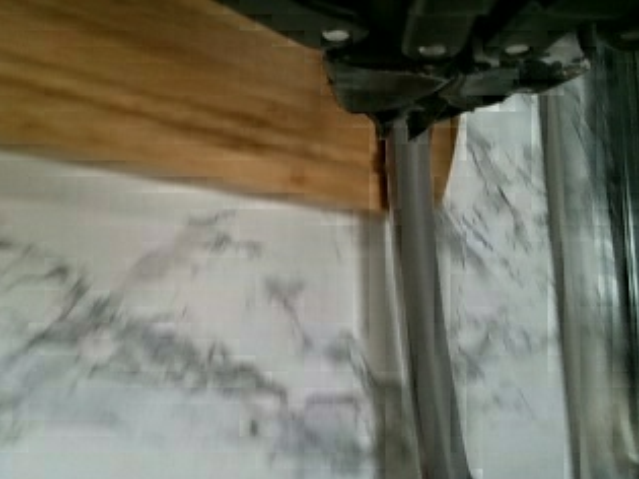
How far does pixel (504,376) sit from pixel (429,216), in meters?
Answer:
approximately 0.122 meters
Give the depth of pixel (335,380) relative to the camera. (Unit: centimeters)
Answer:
approximately 25.6 centimeters
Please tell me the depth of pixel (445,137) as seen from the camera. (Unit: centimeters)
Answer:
approximately 27.8 centimeters
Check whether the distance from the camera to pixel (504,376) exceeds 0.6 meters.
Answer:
no
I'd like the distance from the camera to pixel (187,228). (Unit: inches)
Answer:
approximately 8.8 inches
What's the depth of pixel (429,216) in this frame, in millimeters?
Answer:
approximately 244 millimeters
